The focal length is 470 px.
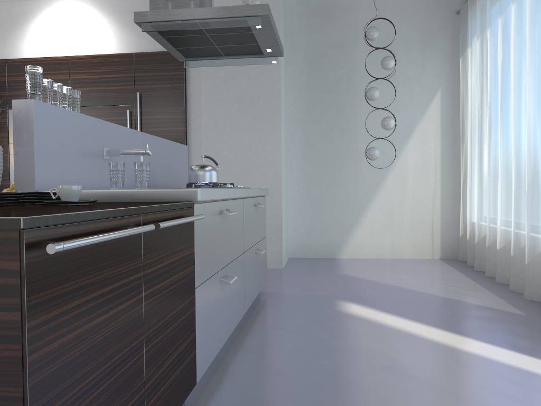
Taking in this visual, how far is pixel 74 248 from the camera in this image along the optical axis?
3.10 feet

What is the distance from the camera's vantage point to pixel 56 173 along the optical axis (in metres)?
2.18

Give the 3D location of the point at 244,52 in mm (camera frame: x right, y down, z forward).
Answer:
(-217, -1249, 3893)

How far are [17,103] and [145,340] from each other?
4.13 ft

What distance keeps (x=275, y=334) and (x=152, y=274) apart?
5.27 ft

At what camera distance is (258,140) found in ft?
17.5

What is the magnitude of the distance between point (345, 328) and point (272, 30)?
6.92 ft

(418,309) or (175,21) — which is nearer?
(175,21)

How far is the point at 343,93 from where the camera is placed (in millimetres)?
6036

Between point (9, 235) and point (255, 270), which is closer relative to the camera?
point (9, 235)

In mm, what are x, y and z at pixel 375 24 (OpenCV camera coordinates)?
(1334, -2274, 5959)

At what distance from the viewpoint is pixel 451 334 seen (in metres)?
2.87

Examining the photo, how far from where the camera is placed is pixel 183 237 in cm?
180

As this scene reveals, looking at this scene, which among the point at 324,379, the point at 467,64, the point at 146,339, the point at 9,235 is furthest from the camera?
the point at 467,64

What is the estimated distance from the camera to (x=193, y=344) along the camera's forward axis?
1.92m

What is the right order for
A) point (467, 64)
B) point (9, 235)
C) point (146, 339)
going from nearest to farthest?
point (9, 235) < point (146, 339) < point (467, 64)

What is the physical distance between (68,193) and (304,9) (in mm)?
5252

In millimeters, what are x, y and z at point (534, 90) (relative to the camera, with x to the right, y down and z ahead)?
(2033, -867, 3603)

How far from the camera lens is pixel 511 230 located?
4.21m

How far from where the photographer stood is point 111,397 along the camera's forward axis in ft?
3.93

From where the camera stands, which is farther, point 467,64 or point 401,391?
point 467,64

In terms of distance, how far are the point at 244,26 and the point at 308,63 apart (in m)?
3.16

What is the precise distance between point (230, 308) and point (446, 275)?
2.99 metres
